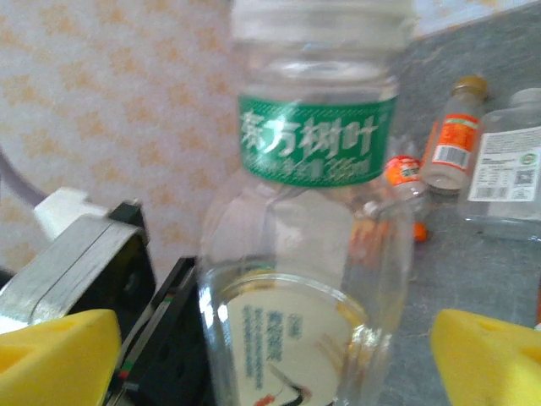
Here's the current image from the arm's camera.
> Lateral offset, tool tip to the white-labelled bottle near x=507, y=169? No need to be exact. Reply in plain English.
Just about 24 cm to the right.
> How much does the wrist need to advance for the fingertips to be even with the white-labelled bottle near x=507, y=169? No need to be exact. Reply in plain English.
25 cm more.
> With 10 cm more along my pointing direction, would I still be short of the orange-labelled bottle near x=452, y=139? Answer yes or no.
Yes
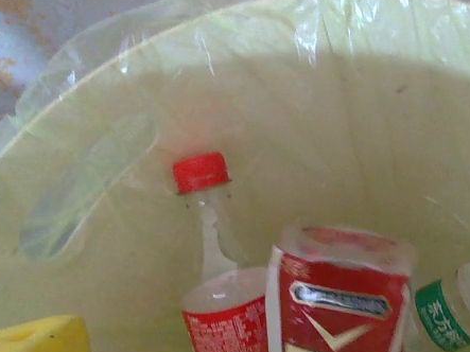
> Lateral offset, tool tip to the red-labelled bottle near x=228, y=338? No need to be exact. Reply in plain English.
Just about 3 cm to the left.
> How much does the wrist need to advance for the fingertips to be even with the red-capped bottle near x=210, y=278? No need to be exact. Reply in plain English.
12 cm more.
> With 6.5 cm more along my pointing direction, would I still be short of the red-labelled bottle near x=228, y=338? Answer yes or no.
Yes
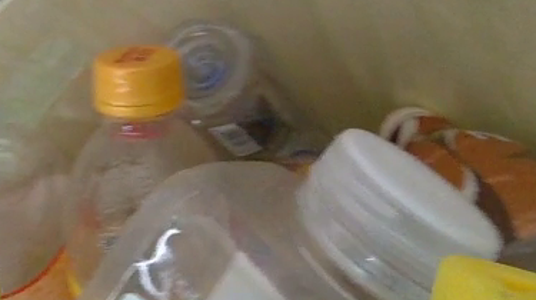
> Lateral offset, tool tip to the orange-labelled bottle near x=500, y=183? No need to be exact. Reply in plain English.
Just about 8 cm to the right.
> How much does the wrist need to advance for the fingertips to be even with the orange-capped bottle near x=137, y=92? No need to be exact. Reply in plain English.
10 cm more.
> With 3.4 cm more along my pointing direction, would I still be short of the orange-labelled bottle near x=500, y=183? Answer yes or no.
Yes
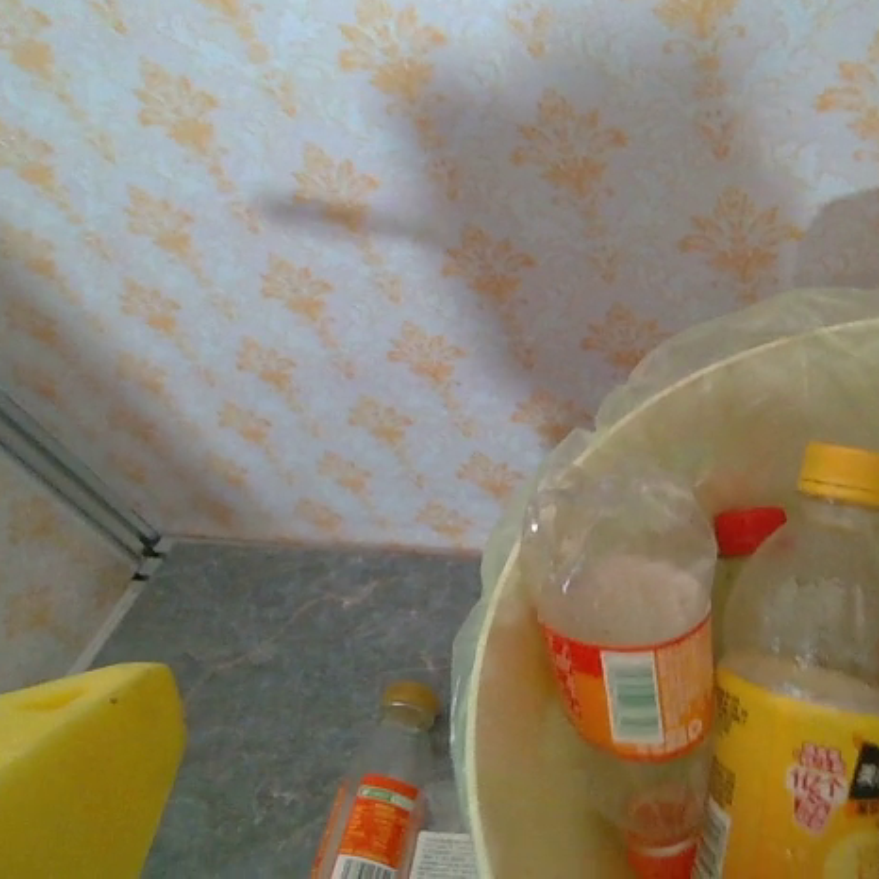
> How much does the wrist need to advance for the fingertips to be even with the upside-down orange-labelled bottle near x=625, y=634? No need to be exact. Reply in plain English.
10 cm more.
